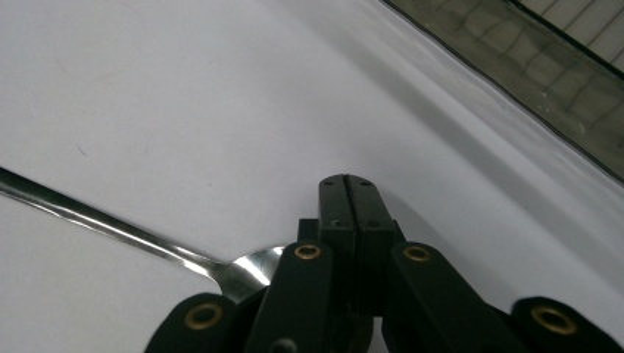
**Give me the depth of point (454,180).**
~11.2 centimeters.

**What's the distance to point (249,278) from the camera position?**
~9.1 centimeters.

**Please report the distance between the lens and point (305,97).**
~12.3 centimeters.

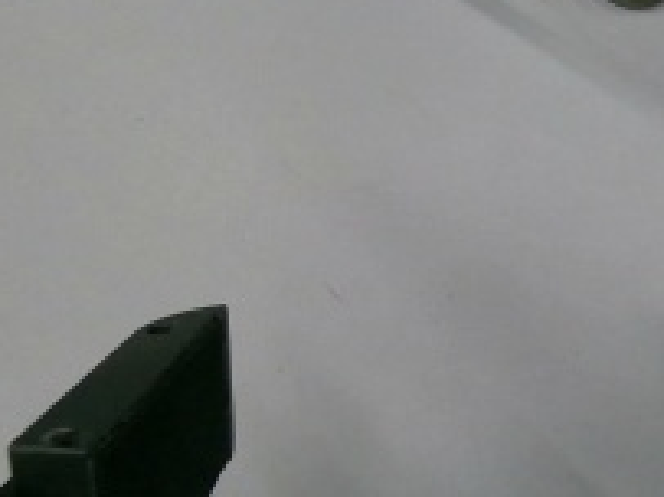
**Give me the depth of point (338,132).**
~18.8 centimeters.

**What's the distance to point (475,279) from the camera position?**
~15.2 centimeters.

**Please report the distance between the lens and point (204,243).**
~17.1 centimeters.

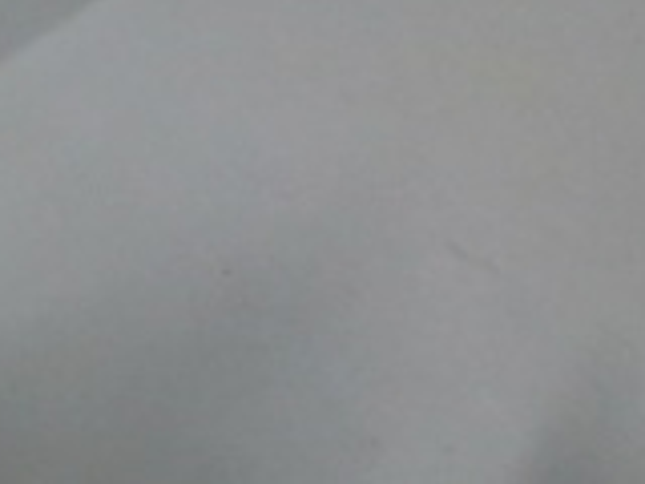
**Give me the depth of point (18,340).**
~14.0 centimeters.

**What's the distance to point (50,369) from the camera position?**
~13.7 centimeters.

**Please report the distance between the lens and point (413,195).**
~16.9 centimeters.

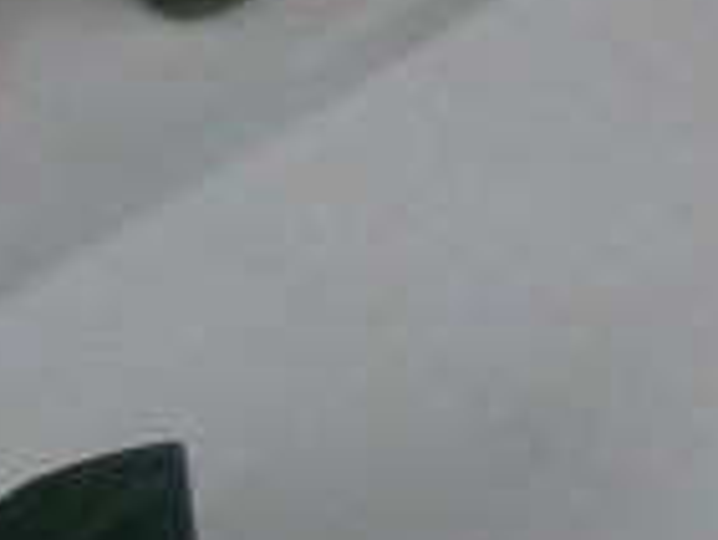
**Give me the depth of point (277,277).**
~17.3 centimeters.

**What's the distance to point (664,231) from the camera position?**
~17.7 centimeters.

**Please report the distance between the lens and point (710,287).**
~16.8 centimeters.

